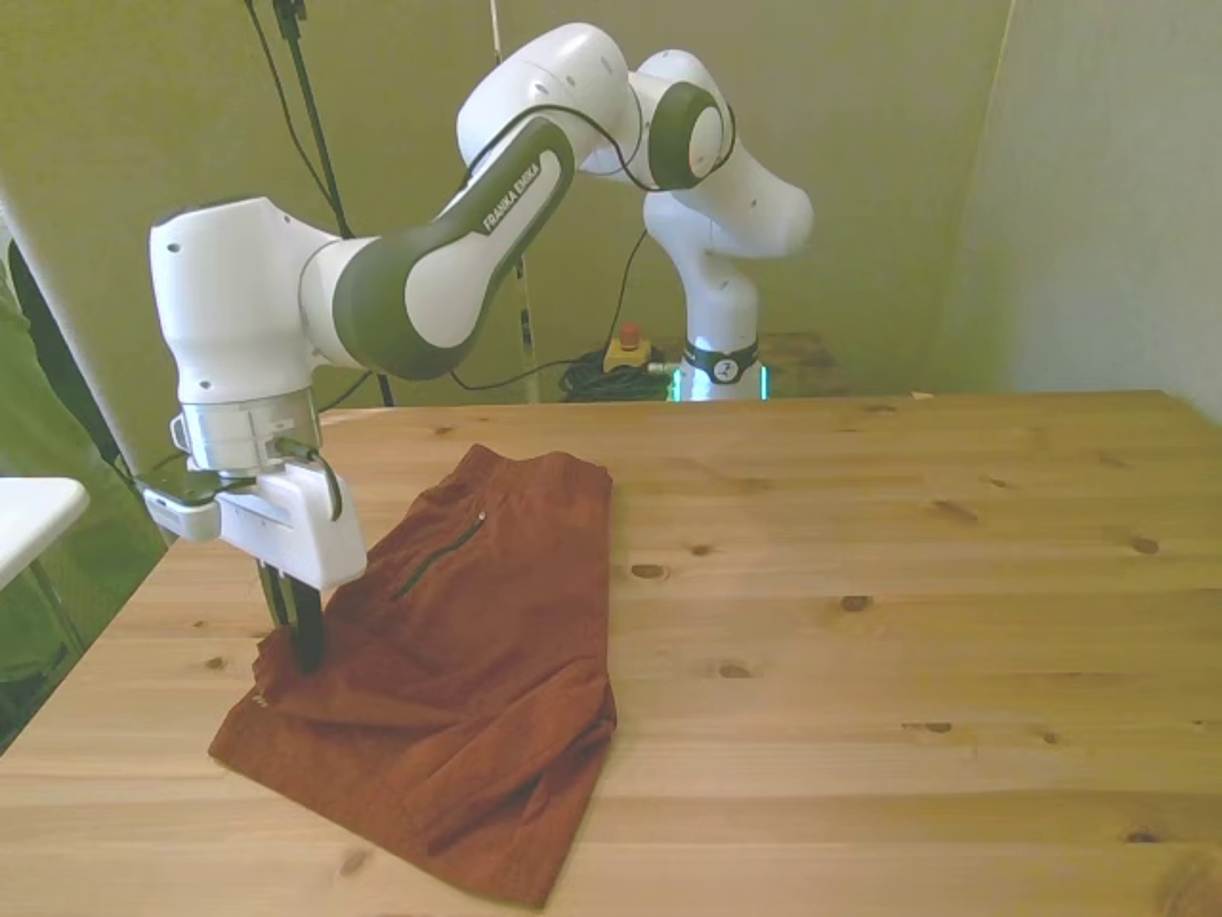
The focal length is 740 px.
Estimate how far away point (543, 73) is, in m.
0.631
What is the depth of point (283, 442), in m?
0.505
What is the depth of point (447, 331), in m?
0.494
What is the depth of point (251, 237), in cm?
47.8
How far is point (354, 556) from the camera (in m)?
0.498
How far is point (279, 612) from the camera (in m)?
0.579
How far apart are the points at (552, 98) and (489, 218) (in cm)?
17.1
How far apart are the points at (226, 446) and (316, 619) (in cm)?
15.4
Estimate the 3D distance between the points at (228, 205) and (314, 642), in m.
0.320
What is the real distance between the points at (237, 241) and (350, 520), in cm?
19.2
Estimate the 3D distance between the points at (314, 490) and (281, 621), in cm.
16.2
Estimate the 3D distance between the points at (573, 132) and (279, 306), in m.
0.306
